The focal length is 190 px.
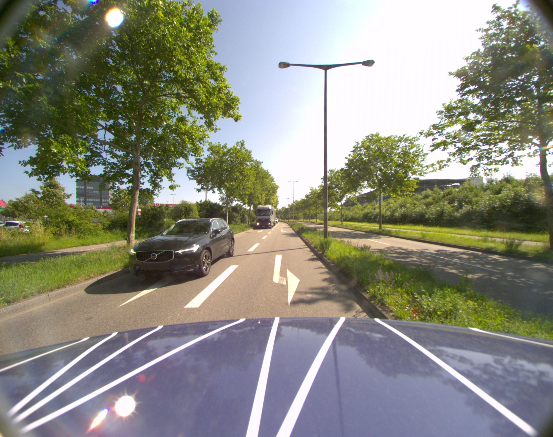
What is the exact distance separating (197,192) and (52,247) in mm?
12152

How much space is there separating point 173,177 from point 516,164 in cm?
1947

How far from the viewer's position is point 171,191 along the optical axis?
11.5 m

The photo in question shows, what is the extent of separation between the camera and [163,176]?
9707mm

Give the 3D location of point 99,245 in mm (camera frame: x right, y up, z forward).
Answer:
(-12234, -1681, 13349)

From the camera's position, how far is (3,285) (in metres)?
4.03

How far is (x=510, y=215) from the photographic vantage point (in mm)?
18465

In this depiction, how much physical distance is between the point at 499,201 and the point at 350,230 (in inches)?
572

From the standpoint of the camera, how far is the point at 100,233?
46.5 ft

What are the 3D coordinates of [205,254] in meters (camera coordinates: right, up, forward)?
(-2.09, -0.99, 5.62)

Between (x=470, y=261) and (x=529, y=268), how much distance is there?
1.44 meters

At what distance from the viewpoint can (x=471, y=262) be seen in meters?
7.54

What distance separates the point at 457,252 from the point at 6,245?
881 inches

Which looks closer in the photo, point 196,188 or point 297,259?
point 297,259

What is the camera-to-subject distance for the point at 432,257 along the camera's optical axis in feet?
27.8

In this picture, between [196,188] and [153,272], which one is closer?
[153,272]

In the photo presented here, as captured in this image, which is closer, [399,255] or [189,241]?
[189,241]

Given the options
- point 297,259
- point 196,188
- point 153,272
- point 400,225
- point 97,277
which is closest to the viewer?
point 153,272

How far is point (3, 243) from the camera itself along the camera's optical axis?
9.39m

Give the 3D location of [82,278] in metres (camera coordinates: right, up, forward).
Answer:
(-4.90, -1.44, 4.87)

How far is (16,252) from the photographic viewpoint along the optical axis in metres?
9.51

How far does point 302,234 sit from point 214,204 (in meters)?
26.5

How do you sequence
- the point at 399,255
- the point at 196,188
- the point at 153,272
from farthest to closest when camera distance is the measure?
the point at 196,188
the point at 399,255
the point at 153,272
